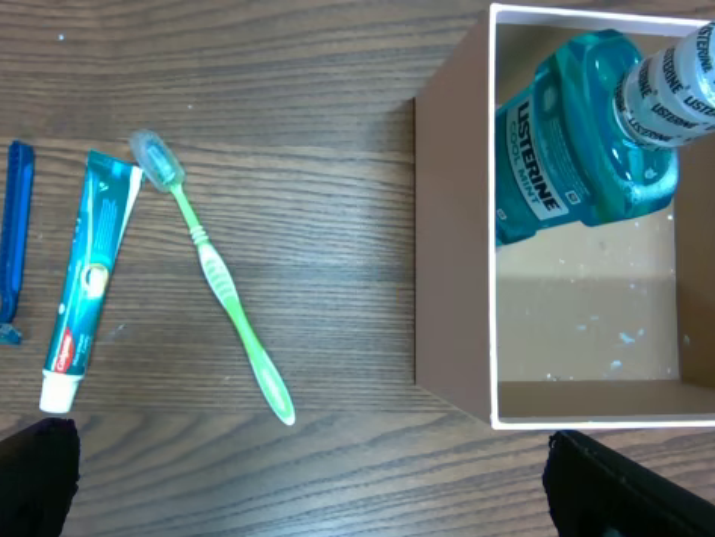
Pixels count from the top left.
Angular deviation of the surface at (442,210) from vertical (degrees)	2
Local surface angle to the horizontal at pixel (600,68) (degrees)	25
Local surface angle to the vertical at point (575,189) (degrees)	11
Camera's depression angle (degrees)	77
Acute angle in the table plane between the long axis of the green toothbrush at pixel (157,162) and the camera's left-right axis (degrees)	61
